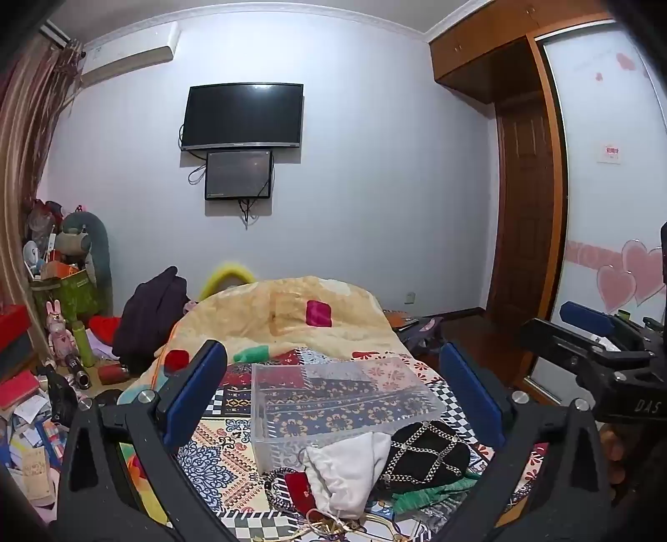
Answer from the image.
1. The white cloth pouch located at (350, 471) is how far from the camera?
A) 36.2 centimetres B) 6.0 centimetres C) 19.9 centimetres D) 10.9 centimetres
C) 19.9 centimetres
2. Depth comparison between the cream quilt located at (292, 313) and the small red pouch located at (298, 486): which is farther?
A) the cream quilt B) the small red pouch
A) the cream quilt
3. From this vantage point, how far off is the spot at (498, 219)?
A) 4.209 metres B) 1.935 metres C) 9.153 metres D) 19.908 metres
B) 1.935 metres
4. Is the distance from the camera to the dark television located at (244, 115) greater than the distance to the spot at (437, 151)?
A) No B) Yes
A) No
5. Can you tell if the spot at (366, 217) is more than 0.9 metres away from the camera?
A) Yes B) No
A) Yes
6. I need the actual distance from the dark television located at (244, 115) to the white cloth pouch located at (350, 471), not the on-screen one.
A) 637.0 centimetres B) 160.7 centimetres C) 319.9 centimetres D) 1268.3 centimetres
B) 160.7 centimetres
